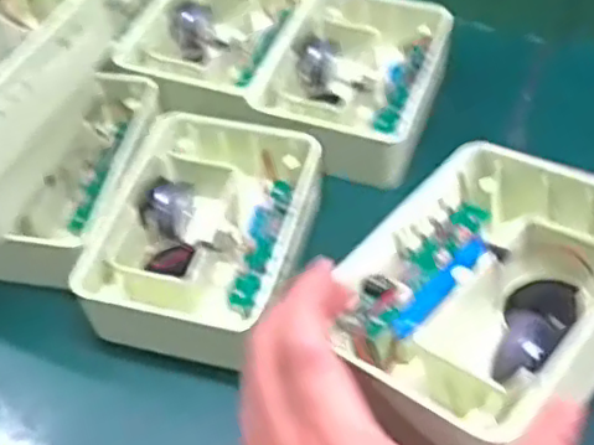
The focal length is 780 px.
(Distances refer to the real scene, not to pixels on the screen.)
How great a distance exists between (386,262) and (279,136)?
0.150 meters

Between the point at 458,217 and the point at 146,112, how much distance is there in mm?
234

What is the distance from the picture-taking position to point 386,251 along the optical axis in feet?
1.217

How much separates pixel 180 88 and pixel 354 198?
0.450 feet

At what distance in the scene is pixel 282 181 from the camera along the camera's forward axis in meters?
0.490

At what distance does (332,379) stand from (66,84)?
25.3 cm

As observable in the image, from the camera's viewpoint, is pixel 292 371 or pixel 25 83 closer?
pixel 292 371

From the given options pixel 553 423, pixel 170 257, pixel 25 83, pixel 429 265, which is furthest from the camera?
pixel 170 257

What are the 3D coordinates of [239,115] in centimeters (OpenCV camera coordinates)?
(-3.7, -7.0, 50.7)

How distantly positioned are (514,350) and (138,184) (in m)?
0.251

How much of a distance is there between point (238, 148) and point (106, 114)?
10.2cm

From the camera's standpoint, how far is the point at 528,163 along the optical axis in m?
0.374

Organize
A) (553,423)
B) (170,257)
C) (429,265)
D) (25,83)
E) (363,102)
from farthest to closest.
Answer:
(363,102) > (170,257) > (25,83) > (429,265) > (553,423)

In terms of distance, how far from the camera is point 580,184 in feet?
1.174

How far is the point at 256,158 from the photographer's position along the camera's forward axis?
1.640 feet

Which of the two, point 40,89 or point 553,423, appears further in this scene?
point 40,89

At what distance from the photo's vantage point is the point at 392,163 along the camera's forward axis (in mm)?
505

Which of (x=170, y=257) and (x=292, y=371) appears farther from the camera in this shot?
(x=170, y=257)

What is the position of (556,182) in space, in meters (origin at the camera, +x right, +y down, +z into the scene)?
(0.123, -0.019, 0.367)

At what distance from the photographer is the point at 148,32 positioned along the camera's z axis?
56.5 cm

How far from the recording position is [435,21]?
1.791ft

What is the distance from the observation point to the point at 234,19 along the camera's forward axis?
601 mm

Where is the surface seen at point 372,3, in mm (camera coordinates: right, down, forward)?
(56, -163, 569)
